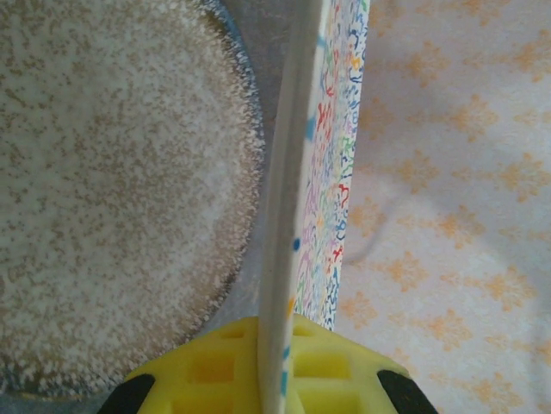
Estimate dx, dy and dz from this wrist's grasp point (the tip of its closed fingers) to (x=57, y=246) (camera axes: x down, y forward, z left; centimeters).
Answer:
(-1.5, 7.9, 11.1)

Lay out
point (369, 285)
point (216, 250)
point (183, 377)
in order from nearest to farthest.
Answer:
point (183, 377) → point (216, 250) → point (369, 285)

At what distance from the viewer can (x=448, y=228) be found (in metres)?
0.454

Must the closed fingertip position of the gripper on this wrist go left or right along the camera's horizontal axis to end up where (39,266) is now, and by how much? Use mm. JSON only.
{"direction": "left", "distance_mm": 115}

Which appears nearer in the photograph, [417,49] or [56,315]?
[56,315]

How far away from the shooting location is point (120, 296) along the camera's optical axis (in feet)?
0.695

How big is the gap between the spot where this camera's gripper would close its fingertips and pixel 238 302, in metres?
0.288

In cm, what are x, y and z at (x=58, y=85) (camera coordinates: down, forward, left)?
(-6.0, 16.6, 10.5)

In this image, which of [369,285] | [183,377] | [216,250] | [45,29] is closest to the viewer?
[183,377]

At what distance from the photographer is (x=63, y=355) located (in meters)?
0.173

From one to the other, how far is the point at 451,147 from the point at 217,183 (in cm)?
33.0

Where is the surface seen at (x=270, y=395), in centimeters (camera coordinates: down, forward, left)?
(3.2, 5.8, 0.0)

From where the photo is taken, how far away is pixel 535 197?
410mm

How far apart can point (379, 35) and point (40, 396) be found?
52.6 centimetres

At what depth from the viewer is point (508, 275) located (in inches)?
16.83

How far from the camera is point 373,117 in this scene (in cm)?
48.5

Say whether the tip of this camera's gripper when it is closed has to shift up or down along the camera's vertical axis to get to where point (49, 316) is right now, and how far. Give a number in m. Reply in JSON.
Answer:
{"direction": "down", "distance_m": 0.020}

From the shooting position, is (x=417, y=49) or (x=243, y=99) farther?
(x=417, y=49)

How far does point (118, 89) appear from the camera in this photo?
0.197m

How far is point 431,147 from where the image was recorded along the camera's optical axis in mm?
455

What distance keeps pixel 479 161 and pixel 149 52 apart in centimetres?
41.1

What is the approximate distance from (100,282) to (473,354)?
18.73 inches

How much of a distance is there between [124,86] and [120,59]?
0.050 feet

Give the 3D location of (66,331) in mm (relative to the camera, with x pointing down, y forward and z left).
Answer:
(65, 178, 108)

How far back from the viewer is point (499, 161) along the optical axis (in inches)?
16.64

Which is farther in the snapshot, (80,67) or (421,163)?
(421,163)

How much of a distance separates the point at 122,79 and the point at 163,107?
0.111 feet
